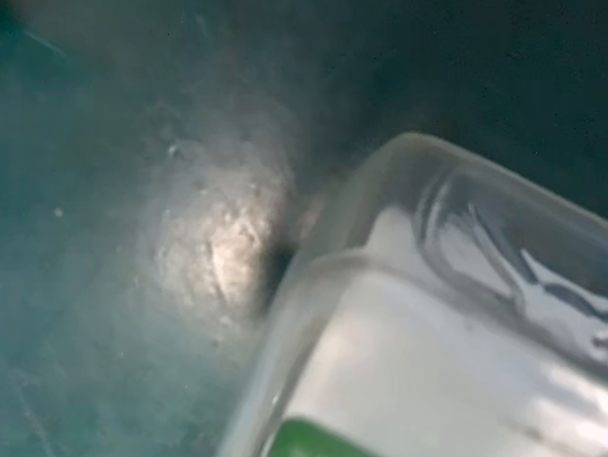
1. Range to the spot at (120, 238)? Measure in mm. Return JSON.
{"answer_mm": 120}
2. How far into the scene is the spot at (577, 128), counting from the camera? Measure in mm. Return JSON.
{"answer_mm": 81}
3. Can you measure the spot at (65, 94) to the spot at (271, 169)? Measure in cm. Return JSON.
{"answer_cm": 3.9}
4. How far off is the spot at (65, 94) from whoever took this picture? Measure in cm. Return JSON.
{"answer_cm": 11.0}
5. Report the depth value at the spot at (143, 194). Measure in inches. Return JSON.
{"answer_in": 4.5}
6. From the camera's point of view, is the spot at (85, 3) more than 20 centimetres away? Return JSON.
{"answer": false}
